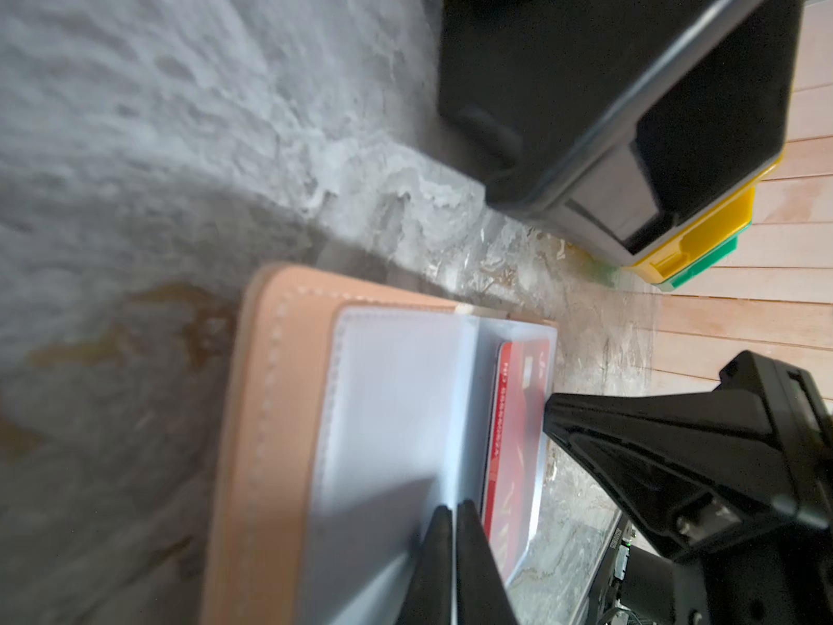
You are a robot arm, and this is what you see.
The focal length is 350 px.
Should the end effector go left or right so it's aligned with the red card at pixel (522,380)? right
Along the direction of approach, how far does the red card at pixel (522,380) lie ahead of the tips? approximately 0.045 m
